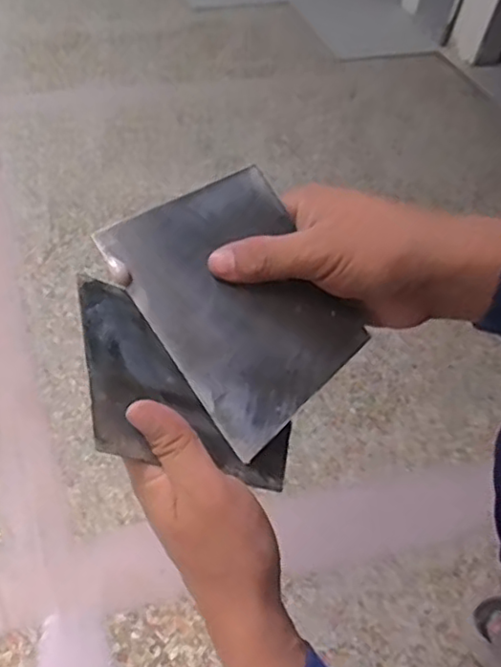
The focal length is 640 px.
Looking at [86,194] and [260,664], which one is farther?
[86,194]

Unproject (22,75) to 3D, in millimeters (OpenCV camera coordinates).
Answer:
(-595, -654, 1655)

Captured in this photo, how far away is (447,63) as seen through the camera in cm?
200.1

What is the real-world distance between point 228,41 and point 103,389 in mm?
1801

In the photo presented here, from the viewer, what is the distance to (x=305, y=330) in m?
0.35

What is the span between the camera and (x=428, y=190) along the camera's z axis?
4.933 feet

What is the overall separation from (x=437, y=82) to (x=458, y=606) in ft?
4.92

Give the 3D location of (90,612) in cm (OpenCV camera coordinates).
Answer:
(-19.9, 34.6, 73.9)

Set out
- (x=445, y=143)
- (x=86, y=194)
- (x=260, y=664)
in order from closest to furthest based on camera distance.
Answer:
(x=260, y=664) → (x=86, y=194) → (x=445, y=143)

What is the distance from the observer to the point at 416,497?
0.94 m

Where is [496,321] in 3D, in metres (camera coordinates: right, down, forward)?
(0.124, -0.004, 0.352)

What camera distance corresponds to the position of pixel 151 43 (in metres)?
1.85

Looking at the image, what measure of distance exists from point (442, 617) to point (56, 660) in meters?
0.48

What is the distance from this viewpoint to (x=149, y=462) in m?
0.31

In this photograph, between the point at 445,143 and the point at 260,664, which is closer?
the point at 260,664

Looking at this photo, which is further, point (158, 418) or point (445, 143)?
point (445, 143)

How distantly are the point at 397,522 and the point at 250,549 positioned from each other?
672mm

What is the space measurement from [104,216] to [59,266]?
17.5cm

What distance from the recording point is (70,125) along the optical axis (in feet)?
5.00

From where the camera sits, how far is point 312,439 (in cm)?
97.7

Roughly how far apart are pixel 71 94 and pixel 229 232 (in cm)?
145.5

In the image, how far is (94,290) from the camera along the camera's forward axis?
1.104ft

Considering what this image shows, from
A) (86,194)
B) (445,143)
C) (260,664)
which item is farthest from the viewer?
(445,143)
